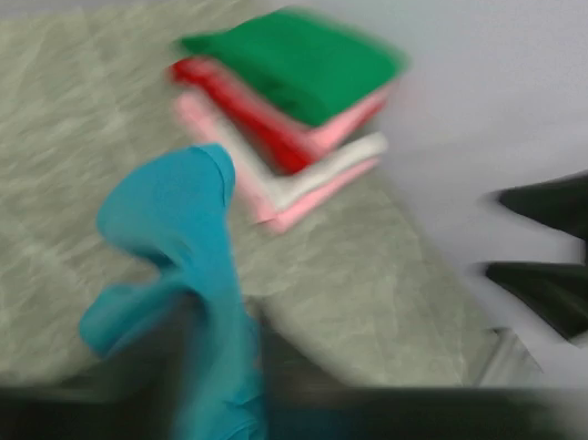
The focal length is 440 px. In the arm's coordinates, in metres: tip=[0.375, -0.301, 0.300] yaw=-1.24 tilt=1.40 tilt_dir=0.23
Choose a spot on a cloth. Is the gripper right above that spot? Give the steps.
Cloth: pixel (312, 65)
Going straight down, the gripper lands at: (73, 408)
Error right in the image ≈ 0.180 m
Error up in the image ≈ 0.385 m
Image right, in the arm's axes = (cos(yaw), sin(yaw)) = (cos(-1.24), sin(-1.24)) = (0.325, -0.946)
Image up, in the arm's axes = (-sin(yaw), cos(yaw)) = (0.946, 0.325)
Move = error right · image right + error up · image up = 0.180 · (0.325, -0.946) + 0.385 · (0.946, 0.325) = (0.423, -0.045) m
Goal = tip + move = (0.375, -0.301) + (0.423, -0.045) = (0.798, -0.346) m
Distance to move = √(0.423² + (-0.045)²) = 0.425 m
Lined up (within 0.02 m)? 0.425 ≥ 0.02, so no
